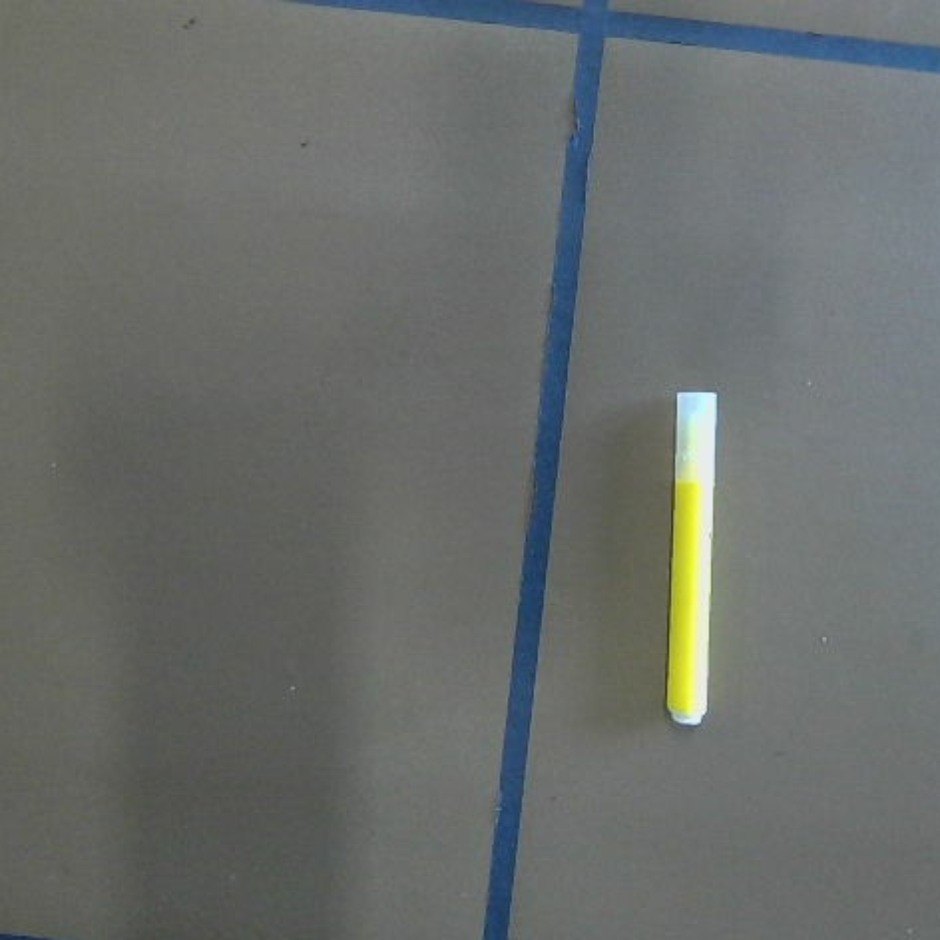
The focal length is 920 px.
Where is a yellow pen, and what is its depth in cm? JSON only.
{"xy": [698, 407], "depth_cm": 36.7}
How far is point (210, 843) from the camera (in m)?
0.38
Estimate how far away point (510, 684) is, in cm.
37.6
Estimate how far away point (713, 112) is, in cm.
36.8
